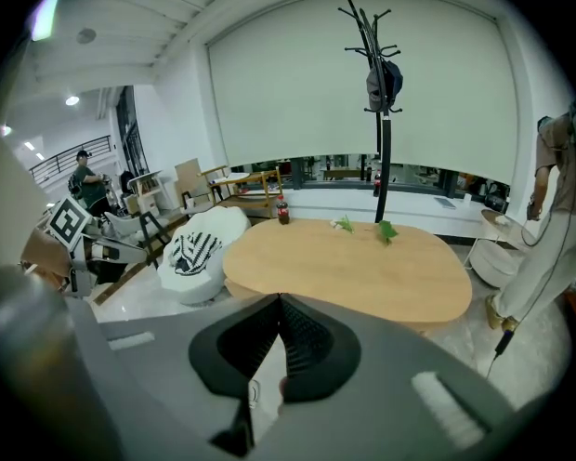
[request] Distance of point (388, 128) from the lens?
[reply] ~56 centimeters
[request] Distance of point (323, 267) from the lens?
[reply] ~47 centimeters
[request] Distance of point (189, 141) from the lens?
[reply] ~142 centimeters
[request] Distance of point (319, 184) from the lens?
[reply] ~149 centimeters
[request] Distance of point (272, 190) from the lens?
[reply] ~163 centimeters
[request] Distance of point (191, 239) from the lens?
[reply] ~90 centimeters
